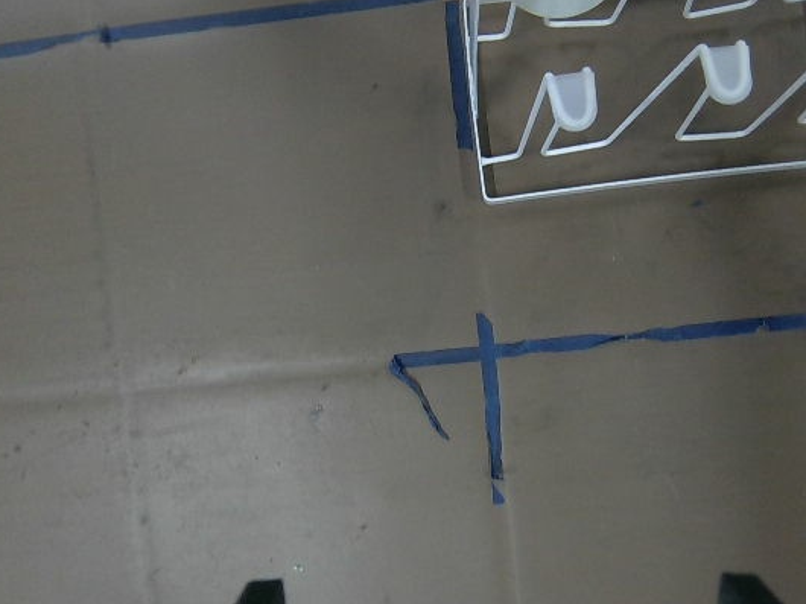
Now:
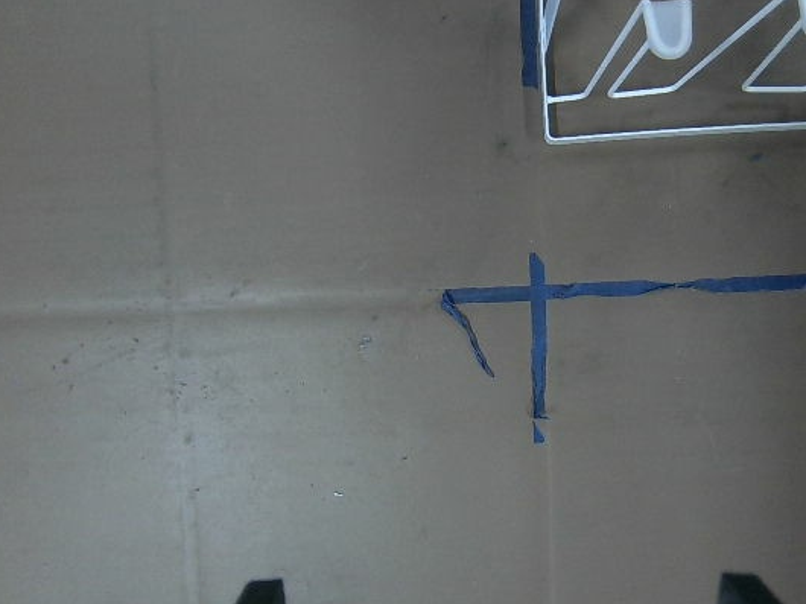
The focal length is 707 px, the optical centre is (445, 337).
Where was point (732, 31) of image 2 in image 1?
[662, 81]
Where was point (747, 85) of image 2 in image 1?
[680, 135]
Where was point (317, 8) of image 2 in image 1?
[249, 83]
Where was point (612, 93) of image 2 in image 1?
[545, 151]
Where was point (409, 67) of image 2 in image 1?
[345, 136]
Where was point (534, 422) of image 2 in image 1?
[493, 482]
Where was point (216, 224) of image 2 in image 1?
[161, 302]
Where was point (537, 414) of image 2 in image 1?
[495, 474]
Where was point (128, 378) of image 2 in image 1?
[81, 462]
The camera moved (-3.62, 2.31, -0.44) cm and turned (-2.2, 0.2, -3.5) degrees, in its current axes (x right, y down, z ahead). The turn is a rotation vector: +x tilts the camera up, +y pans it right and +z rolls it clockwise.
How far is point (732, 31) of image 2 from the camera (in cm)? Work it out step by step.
Same point in image 1: (662, 81)
Lens distortion: small
Without the rotation = (662, 81) rotated by (2.2, -0.2, 3.5) degrees = (679, 64)
Shift in x = 679 - 732 = -53 px
Pixels from centre = 679 - 445 = 234 px
Depth = (focal length * move right - pixels from centre * move ahead) / shift = (707 * (-3.62) - 234 * (-0.44)) / (-53) = (-2559.34 - (-102.96)) / (-53) = -2456.38 / (-53) = 46.3 cm
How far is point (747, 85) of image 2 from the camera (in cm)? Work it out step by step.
Same point in image 1: (680, 135)
Lens distortion: small
Without the rotation = (680, 135) rotated by (2.2, -0.2, 3.5) degrees = (693, 120)
Shift in x = 693 - 747 = -54 px
Pixels from centre = 693 - 445 = 248 px
Depth = (focal length * move right - pixels from centre * move ahead) / shift = (707 * (-3.62) - 248 * (-0.44)) / (-54) = (-2559.34 - (-109.12)) / (-54) = -2450.22 / (-54) = 45.4 cm
